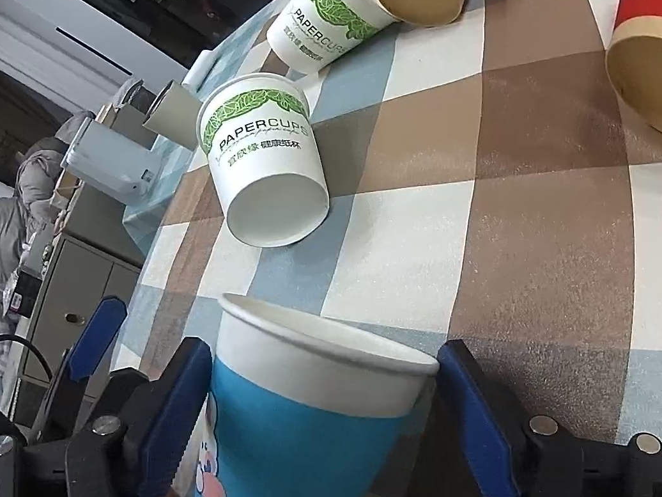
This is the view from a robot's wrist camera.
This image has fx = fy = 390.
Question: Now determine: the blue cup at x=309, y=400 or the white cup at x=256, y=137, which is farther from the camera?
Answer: The white cup

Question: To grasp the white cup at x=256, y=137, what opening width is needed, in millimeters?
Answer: 55 mm

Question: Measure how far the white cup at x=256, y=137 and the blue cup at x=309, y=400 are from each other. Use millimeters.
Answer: 136 mm

